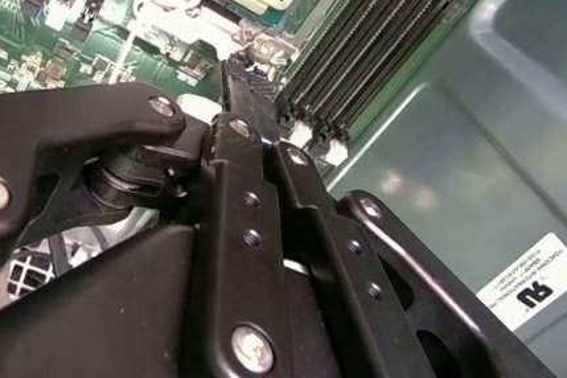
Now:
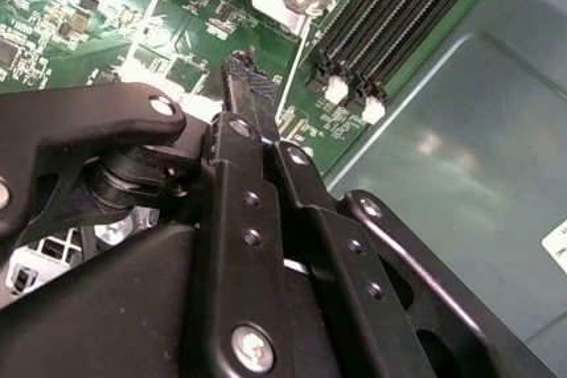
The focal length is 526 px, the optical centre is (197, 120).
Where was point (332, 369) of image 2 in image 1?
on the gripper
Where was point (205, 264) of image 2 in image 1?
on the gripper
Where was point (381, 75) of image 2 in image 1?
[345, 118]
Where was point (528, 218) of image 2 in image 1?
[467, 270]
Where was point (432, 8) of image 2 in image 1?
[392, 57]
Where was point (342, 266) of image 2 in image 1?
on the gripper
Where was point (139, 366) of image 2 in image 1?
on the gripper
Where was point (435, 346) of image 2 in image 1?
on the gripper
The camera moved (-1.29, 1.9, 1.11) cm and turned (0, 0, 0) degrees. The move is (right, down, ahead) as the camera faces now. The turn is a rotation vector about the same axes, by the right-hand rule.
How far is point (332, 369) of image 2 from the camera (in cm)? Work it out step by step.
Match in image 1: it moves with the camera, so can't triangulate
Depth ~ 7.6 cm
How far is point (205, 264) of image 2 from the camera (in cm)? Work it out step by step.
Match in image 1: it moves with the camera, so can't triangulate
Depth ~ 7.7 cm
